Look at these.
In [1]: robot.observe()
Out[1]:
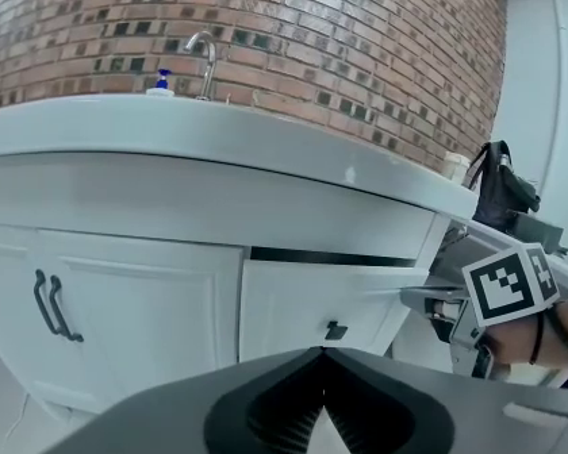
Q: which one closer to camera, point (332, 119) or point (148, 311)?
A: point (148, 311)
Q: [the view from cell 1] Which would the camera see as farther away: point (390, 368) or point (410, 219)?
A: point (410, 219)
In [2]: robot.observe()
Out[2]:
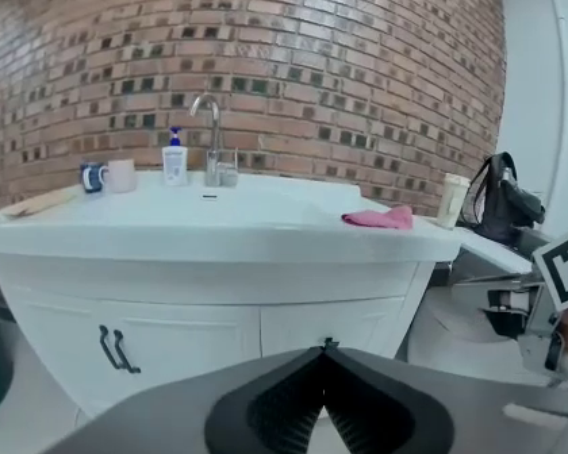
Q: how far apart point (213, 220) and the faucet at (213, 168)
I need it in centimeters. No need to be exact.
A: 44
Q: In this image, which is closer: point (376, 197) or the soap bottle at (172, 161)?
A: soap bottle at (172, 161)
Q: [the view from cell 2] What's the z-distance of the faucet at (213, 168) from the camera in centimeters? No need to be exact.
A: 63
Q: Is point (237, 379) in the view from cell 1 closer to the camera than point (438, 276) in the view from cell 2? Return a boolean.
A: true
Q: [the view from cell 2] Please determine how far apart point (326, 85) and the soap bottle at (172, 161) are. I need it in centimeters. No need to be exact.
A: 57
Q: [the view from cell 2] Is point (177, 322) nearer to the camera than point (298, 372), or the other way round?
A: point (298, 372)
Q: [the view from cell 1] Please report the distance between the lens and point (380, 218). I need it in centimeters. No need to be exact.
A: 27
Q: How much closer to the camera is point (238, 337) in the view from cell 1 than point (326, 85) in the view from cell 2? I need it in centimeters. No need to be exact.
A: 36
